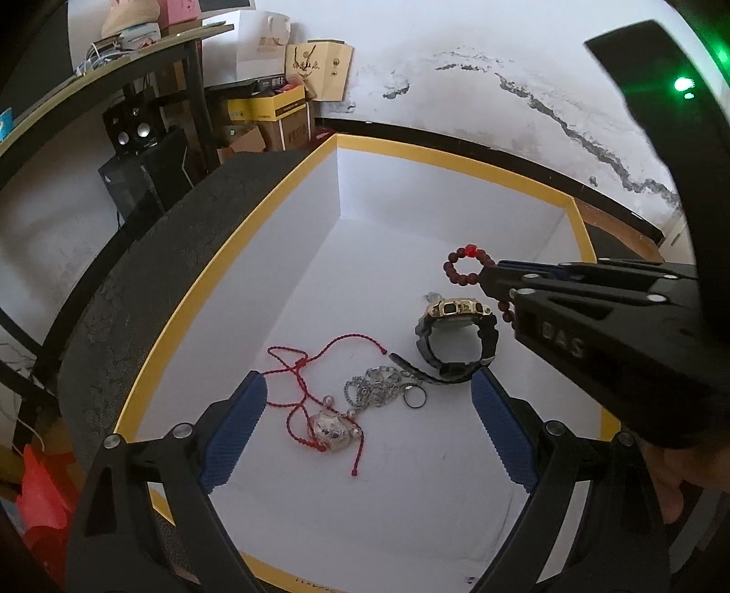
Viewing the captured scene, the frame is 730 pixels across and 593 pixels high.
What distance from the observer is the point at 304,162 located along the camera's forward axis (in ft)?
0.657

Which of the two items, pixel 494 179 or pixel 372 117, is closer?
pixel 494 179

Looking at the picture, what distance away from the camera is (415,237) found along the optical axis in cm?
30.2

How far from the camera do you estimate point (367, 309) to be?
9.77 inches

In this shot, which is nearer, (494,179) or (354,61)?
(494,179)

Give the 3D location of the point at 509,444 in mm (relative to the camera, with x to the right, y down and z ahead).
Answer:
(45, 46, 70)

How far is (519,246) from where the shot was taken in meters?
0.266

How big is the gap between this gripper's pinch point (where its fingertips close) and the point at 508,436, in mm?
75

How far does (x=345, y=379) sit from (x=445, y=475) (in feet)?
0.355

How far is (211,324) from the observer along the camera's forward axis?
0.150m

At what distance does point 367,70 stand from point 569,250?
146.0 cm

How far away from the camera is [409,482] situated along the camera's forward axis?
0.545 feet

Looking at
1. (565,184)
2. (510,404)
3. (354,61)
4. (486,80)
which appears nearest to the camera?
(510,404)

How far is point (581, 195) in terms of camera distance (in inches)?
47.72

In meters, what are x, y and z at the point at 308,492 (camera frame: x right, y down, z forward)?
(-0.041, 0.138, 0.159)

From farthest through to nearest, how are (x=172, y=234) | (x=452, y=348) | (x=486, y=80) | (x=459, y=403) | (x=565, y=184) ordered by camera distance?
(x=565, y=184)
(x=486, y=80)
(x=172, y=234)
(x=452, y=348)
(x=459, y=403)

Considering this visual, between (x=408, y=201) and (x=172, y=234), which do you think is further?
(x=172, y=234)

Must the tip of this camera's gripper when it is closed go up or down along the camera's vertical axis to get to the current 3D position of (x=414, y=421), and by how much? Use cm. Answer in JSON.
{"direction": "down", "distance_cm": 5.9}

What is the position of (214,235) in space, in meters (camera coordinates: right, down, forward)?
(-0.188, -0.076, 0.304)

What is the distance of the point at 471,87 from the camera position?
102.9 cm

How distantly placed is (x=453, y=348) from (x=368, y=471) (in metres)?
0.121

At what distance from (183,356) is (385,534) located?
17.6 centimetres

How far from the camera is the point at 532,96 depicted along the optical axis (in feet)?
3.082

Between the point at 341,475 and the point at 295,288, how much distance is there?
168 mm

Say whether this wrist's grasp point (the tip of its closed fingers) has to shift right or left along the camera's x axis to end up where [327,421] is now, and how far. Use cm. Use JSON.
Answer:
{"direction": "left", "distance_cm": 2.8}

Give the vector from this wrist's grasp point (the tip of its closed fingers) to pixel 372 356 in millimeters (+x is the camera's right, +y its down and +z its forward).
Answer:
(6, 14, 92)

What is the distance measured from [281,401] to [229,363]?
0.050 meters
